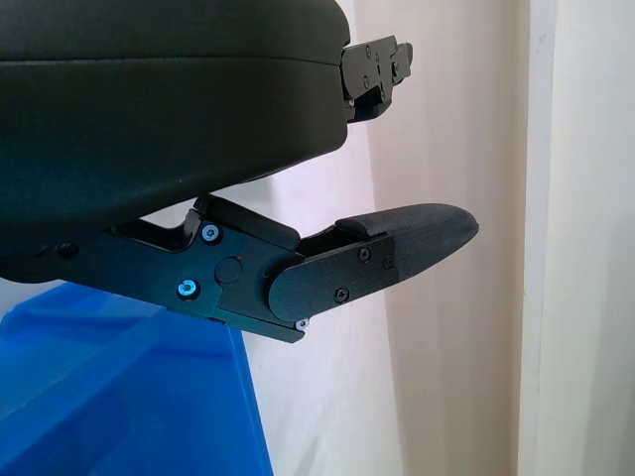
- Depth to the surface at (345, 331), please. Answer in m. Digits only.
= 0.471
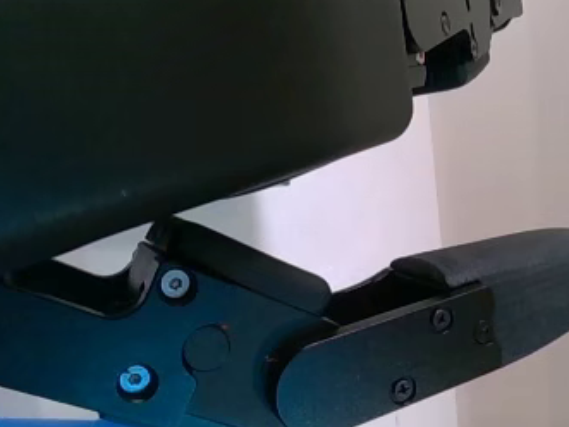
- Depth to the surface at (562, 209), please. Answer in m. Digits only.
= 0.637
